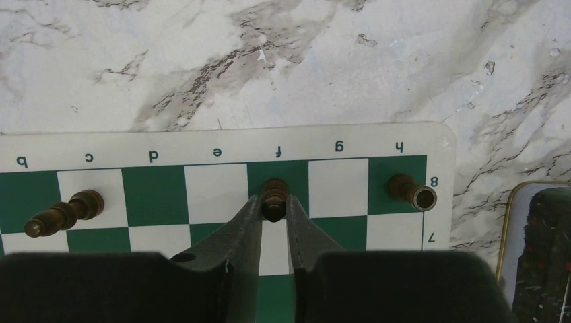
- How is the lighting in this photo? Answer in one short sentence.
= The light is soft and somewhat dim, but the scene is easy to see.
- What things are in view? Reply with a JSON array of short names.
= ["chessboard", "brown chess pieces", "marble-patterned surface", "dark gripper", "dark glossy object with a gold-coloured rim"]
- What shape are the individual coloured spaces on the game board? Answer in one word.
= Square
- Which direction and how far sideways to align the fingertips with the flat green-and-white chessboard at (215, 153)? In centimetres, please.
= left: 3.6
